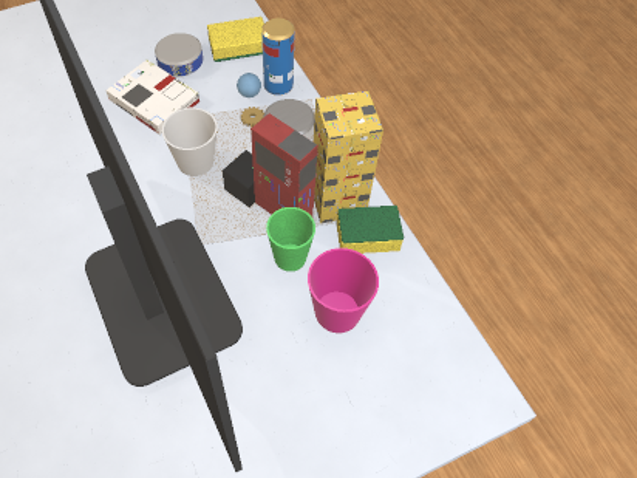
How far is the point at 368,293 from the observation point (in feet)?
2.81

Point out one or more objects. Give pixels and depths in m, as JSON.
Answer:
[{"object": "can", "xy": [277, 56], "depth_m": 1.025}, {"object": "monitor", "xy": [115, 297], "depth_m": 0.886}, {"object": "cup", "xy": [190, 135], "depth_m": 1.014}]

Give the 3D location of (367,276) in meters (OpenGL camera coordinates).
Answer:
(0.063, -0.048, -0.852)

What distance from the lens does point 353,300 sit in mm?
910

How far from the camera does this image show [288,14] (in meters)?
2.39

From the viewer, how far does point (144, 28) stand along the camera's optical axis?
1.19 metres

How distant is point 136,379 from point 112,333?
0.249ft

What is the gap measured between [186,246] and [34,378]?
269 mm

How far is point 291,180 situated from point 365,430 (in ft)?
1.09

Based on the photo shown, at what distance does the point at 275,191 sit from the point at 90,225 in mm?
295

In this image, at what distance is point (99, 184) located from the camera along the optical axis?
0.66m

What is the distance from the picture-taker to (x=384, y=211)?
94.7cm

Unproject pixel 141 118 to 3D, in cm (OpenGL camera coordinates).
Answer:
(-29.9, 20.4, -105.1)

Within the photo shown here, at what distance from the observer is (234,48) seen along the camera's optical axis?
3.702 feet

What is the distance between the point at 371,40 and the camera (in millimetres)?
2327
